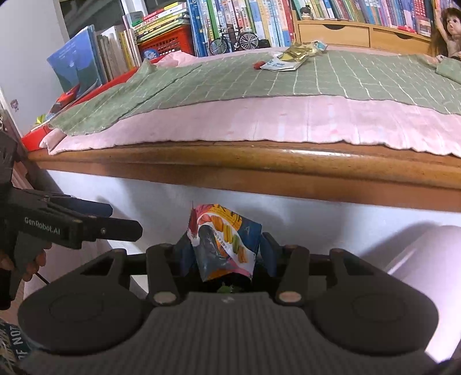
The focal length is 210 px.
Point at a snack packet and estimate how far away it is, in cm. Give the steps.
Location: (224, 240)
Edge pixels: (190, 239), (257, 249)
Span in the image = √((257 − 190)² + (249 − 239)²) = 68 px
Physical span ≈ 3.8 cm
Depth = focal length × physical span / span in the image = 210 × 3.8 / 68 = 11.7 cm
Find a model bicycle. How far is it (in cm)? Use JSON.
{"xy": [247, 39], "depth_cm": 60.8}
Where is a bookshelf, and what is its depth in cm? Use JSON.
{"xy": [332, 31], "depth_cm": 48.3}
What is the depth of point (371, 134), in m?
0.136
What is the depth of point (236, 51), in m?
0.640
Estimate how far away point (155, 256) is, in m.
0.081
